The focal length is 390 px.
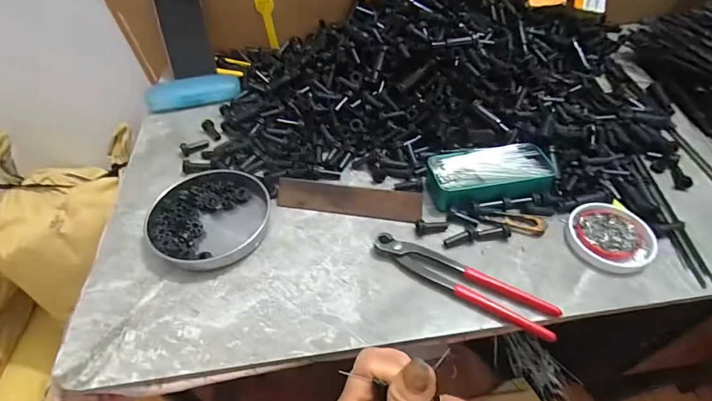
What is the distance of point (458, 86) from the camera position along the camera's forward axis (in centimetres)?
55.9

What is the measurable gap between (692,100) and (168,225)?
0.830 meters

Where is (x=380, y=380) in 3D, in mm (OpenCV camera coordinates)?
(16, 118, 255)

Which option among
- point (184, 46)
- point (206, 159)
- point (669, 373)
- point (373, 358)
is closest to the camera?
point (373, 358)

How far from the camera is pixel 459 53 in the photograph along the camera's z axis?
22.46 inches

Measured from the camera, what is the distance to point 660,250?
1.496 ft

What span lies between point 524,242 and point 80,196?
82.6 centimetres

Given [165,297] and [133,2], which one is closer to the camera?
[165,297]

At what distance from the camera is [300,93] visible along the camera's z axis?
2.103 ft

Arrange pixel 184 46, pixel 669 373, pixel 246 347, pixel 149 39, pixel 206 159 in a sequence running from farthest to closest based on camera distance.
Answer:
1. pixel 669 373
2. pixel 149 39
3. pixel 184 46
4. pixel 206 159
5. pixel 246 347

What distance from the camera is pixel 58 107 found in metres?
1.363

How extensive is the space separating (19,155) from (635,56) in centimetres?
174.9

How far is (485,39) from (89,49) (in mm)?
1369

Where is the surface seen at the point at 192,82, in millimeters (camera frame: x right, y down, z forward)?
(-287, -207, 681)

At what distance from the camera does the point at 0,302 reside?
95.4 centimetres

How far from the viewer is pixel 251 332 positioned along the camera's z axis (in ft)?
1.277

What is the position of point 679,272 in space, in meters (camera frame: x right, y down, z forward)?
(0.362, 0.080, 0.436)

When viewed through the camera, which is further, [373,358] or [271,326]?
[271,326]

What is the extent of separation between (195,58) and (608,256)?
70.5cm

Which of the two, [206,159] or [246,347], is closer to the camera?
[246,347]

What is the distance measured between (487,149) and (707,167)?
1.055 ft

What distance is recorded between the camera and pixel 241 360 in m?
0.370

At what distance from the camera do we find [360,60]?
620 millimetres
